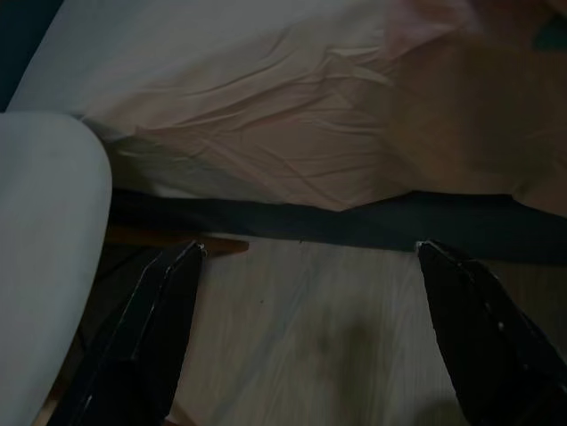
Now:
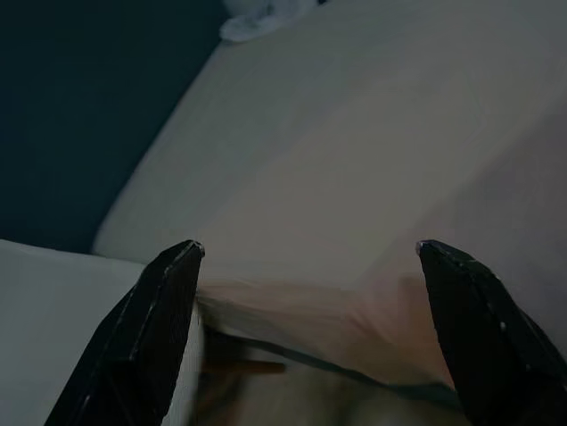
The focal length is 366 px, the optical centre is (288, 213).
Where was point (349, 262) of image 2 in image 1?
[268, 22]
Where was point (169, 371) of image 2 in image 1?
on the gripper
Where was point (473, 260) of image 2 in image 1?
on the gripper
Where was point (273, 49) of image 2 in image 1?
out of view
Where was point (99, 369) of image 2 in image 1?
on the gripper
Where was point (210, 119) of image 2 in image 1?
out of view
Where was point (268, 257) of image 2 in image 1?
[177, 54]
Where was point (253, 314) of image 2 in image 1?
[177, 145]
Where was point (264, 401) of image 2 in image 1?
[227, 282]
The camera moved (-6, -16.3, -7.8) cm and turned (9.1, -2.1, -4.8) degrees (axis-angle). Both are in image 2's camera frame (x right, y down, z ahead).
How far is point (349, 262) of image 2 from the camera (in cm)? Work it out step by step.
Same point in image 1: (268, 22)
Lens distortion: small
With the camera's turn undone = (268, 22) rotated by (-9.1, 2.1, 4.8) degrees = (295, 90)
Disparity in y = 90 - 262 = -172 px
Pixels from centre = 90 - 213 = -123 px
Depth = (focal length * move down - pixels from centre * move ahead) / disparity = (366 * (-16.3) - (-123) * (-7.8)) / (-172) = (-5965.8 - 959.4) / (-172) = -6925.2 / (-172) = 40.3 cm
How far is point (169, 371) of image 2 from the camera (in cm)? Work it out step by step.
Same point in image 1: it moves with the camera, so can't triangulate
Depth ~ 8.4 cm
